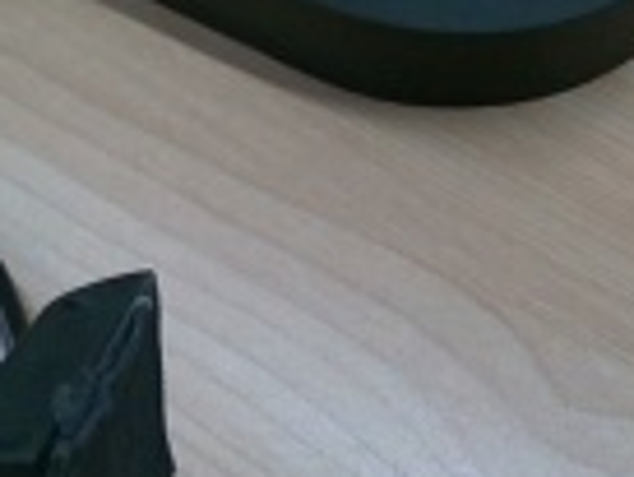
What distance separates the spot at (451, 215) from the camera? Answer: 243 mm.
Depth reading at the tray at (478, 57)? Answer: 240 mm.
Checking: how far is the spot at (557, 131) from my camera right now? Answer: 253 mm.
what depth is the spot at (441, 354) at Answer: 226 mm.
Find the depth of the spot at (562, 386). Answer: 221 mm.
